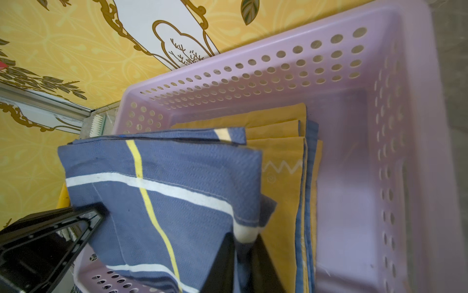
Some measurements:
Teleop check — nudging the hand 5.8 cm forward, would it still be short of the basket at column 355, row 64? Yes
Compute the x-y correction (gripper frame, no approach) needed to point the gripper at the basket. Right by 10.4 cm, then up by 8.4 cm
